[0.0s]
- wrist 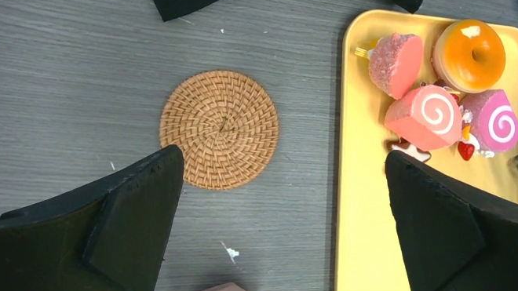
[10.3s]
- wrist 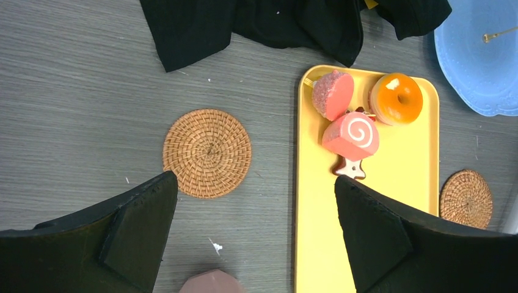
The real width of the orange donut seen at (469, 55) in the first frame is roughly 67 millimetres.
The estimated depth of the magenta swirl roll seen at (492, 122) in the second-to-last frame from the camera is 311 millimetres.
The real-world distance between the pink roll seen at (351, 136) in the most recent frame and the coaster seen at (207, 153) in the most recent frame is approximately 161 millimetres.
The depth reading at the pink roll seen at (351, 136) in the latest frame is 296 millimetres.
